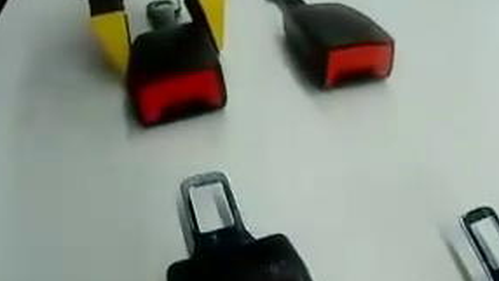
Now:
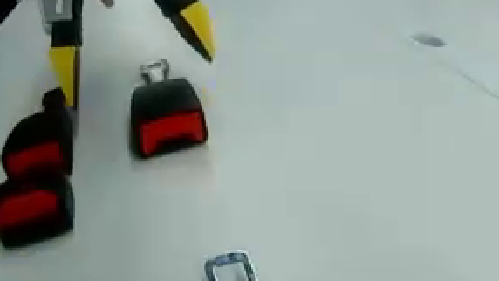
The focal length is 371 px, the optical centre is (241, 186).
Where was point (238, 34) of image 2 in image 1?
out of view
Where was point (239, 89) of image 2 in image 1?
[388, 16]
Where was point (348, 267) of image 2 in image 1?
out of view
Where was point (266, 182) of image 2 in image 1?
[465, 120]
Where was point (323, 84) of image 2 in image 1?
[464, 24]
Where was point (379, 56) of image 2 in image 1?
[496, 4]
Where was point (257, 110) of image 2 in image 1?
[418, 41]
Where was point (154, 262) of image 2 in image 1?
[392, 207]
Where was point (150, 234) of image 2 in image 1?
[373, 173]
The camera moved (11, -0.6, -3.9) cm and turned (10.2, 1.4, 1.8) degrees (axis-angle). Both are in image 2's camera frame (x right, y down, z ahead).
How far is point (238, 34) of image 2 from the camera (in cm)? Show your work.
Match in image 1: out of view, so can't triangulate
Estimated depth ≈ 43.1 cm
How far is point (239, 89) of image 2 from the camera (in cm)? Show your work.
Match in image 1: (388, 16)
Lens distortion: too large to triangulate
Estimated depth ≈ 32.3 cm
